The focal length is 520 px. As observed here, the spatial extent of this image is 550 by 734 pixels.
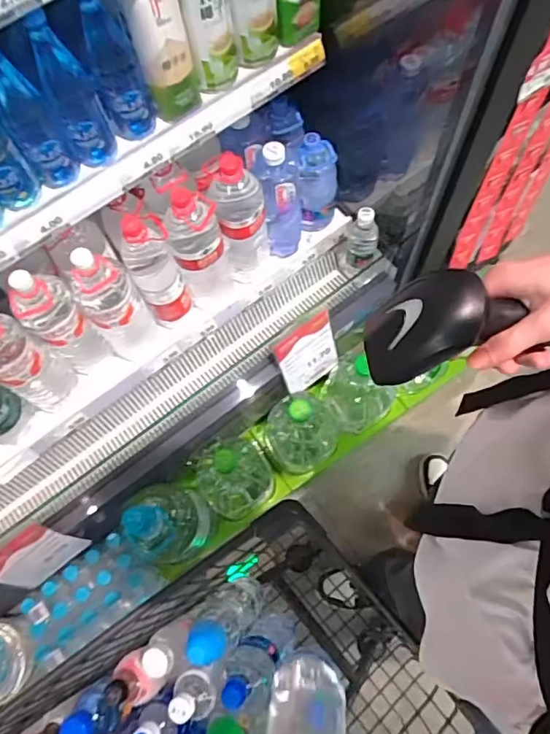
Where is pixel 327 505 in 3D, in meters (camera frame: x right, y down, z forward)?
(0.133, 0.353, 1.339)

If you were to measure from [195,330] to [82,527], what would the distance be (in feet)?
1.660

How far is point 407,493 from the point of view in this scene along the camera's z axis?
136.0 centimetres

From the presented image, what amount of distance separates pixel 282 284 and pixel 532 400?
72.5cm

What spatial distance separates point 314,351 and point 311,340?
1.64 inches

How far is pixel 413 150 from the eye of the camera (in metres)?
1.166

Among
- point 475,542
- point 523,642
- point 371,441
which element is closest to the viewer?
point 523,642

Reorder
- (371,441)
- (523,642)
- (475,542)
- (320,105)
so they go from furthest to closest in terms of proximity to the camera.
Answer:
(371,441) → (320,105) → (475,542) → (523,642)

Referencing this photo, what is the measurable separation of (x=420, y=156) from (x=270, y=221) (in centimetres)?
40.2

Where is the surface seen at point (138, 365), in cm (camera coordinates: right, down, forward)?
(-29.0, -0.2, 111.6)

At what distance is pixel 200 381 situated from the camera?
1189mm

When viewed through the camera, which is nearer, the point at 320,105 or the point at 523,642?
the point at 523,642

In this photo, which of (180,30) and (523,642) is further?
(180,30)

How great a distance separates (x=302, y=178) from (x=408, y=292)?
0.701m

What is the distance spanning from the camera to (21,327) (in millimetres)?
854

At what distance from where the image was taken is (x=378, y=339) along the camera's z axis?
15.87 inches

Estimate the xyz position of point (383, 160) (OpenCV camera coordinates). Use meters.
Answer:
(0.241, -0.460, 1.167)

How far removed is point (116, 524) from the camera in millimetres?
1198

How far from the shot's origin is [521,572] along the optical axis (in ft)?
1.318

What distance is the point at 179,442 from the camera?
1199 millimetres

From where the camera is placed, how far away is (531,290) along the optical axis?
36.8cm

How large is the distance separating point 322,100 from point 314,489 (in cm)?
88.9

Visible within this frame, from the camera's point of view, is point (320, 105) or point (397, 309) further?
point (320, 105)
